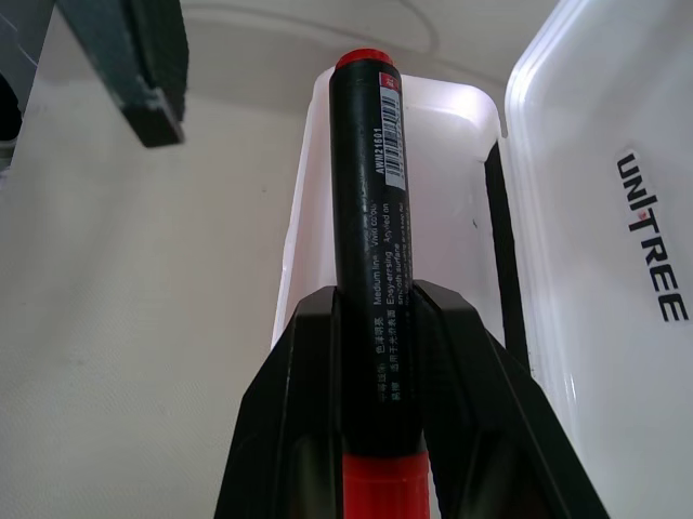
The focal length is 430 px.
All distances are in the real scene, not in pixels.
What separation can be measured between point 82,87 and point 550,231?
0.734 feet

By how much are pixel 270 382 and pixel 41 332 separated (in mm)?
129

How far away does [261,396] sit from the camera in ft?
0.210

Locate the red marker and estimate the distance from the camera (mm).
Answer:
(368, 184), 93 mm

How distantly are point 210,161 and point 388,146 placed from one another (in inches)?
4.76

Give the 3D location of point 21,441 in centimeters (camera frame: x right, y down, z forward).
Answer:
(-10.1, 5.8, 13.3)

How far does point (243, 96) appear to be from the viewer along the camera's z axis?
21.4cm

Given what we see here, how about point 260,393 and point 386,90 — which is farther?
point 386,90

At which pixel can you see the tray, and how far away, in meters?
[461, 120], 0.198 meters

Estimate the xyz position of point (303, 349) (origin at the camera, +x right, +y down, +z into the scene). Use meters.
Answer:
(-0.006, 0.015, 0.069)

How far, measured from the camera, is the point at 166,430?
0.454 feet

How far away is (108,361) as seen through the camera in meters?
0.148

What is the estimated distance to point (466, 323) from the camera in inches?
2.84

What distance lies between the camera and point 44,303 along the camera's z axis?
156 millimetres

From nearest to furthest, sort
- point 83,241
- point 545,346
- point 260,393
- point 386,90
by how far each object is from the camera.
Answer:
point 260,393 < point 386,90 < point 545,346 < point 83,241

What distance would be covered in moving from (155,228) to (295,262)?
0.063 meters

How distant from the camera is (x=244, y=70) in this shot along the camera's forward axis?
22.4cm

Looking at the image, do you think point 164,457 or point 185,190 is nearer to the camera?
point 164,457

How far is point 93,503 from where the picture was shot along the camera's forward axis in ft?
0.416
